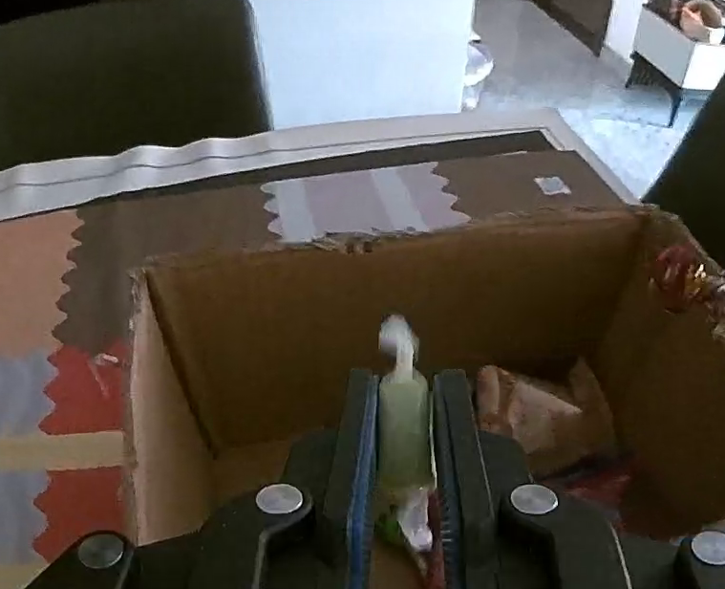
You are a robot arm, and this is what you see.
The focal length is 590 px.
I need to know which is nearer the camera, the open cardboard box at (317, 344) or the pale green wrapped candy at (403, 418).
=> the pale green wrapped candy
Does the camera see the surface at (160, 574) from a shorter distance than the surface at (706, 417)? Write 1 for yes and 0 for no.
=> 1
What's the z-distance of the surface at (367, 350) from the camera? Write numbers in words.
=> twenty-seven centimetres
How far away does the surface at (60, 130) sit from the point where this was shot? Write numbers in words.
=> sixty centimetres
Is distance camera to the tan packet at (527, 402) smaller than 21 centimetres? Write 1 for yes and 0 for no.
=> 0
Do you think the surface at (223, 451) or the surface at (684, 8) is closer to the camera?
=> the surface at (223, 451)
